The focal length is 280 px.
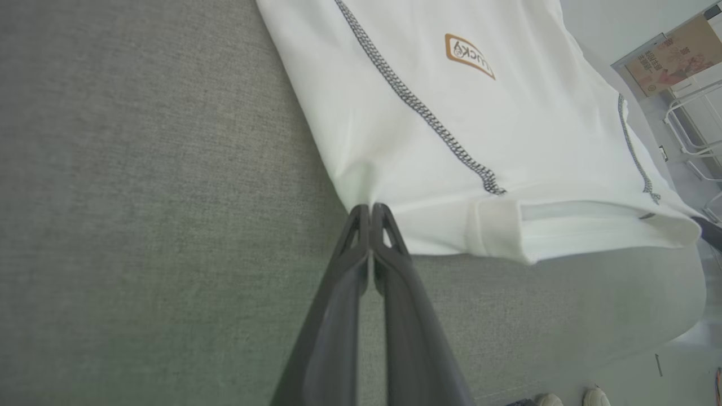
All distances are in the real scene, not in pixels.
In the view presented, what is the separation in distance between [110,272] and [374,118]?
5.06 inches

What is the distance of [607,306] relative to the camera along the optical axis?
0.259m

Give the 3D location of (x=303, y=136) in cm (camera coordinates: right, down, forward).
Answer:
(-2.9, -3.0, 14.6)

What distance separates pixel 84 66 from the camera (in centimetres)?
10.7

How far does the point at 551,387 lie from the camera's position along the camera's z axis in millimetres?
197

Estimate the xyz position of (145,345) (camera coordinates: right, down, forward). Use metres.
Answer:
(-0.078, 0.057, 0.098)

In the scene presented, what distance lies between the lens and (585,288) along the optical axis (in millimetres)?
251

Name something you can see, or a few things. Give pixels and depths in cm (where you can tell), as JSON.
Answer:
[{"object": "grey table", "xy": [141, 198], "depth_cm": 10.7}, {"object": "garment", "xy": [479, 113]}]

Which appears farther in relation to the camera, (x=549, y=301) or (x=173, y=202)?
(x=549, y=301)

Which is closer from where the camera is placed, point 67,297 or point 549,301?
point 67,297

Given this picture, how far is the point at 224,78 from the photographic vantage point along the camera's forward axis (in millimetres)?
131

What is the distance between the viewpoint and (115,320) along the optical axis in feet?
0.319

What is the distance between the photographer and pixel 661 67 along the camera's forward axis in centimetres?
177.8

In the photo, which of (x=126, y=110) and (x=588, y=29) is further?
(x=588, y=29)

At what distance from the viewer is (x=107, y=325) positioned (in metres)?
0.096

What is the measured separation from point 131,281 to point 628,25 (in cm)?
169.8

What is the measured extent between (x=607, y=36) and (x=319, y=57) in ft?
5.207

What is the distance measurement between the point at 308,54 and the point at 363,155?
0.058 meters
